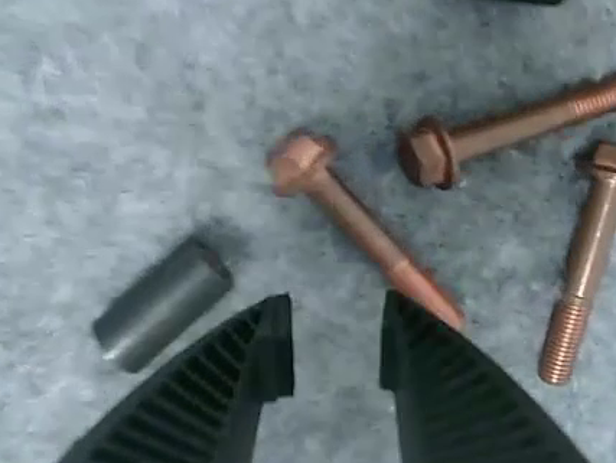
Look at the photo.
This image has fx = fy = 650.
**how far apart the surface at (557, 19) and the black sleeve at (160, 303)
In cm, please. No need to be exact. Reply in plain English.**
Measured in 3D, the distance from the surface at (557, 19) to the black sleeve at (160, 303) is 13cm.

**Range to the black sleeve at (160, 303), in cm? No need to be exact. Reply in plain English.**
Looking through the camera, the black sleeve at (160, 303) is about 16cm away.

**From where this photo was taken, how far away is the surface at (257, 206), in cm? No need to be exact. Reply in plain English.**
The camera is separated from the surface at (257, 206) by 18cm.

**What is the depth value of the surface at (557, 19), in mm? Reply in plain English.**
Looking through the camera, the surface at (557, 19) is about 180mm away.

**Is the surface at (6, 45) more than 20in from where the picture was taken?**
no

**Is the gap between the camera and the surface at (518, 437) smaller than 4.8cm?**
no

